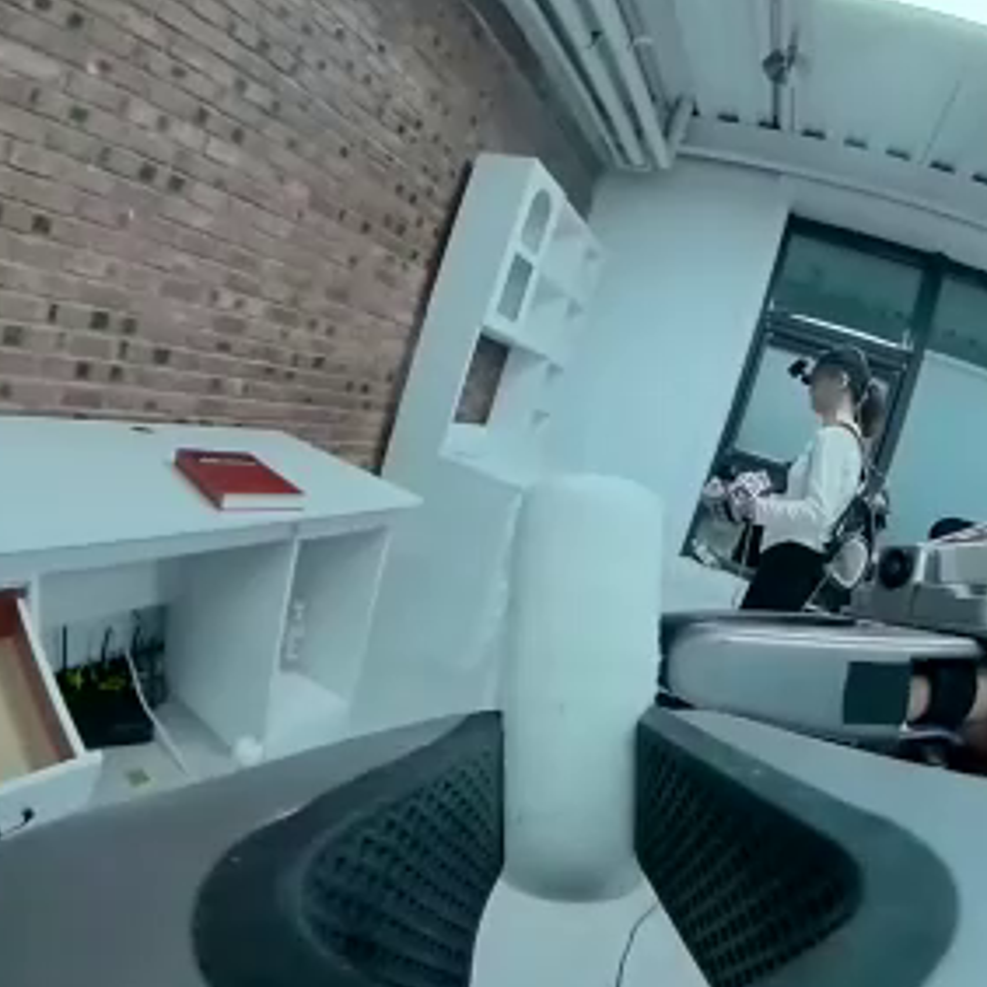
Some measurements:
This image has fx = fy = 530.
The breadth of the cylinder is about 3 centimeters.
The distance from the camera to the cylinder is 10 centimeters.
